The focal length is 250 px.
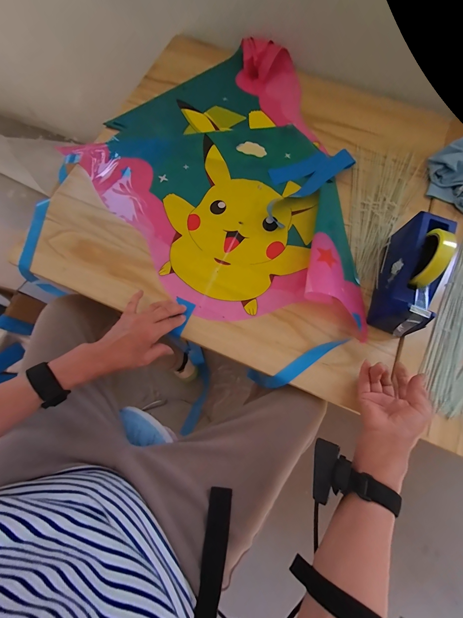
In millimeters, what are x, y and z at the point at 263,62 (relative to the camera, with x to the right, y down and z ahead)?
(81, -619, 639)

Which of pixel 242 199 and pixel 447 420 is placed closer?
pixel 447 420

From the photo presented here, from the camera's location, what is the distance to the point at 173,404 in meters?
0.898

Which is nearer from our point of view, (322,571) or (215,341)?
(322,571)

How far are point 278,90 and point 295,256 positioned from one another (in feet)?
1.516

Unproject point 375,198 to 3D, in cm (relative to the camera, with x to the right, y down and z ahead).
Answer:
(31.5, -24.2, 55.8)

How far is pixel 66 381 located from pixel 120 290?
0.688 ft

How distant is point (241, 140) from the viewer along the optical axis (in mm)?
603

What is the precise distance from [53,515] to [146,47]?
1714 mm

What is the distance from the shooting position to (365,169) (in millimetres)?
582

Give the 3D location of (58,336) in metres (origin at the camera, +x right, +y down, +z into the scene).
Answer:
(-0.344, 0.055, 0.506)

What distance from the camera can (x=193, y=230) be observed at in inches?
21.18

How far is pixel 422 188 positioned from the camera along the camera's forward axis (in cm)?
57.0

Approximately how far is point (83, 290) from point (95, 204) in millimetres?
195

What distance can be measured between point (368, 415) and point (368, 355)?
0.405 feet

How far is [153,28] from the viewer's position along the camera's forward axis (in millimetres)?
1116

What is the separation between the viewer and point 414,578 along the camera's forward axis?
0.773 meters

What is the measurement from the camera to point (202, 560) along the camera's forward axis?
34.4 cm

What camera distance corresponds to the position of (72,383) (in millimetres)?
353

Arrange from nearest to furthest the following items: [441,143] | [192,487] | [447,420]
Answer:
[192,487], [447,420], [441,143]

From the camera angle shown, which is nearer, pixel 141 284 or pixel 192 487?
pixel 192 487

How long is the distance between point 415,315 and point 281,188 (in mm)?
373

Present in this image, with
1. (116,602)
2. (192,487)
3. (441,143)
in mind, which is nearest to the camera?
(116,602)
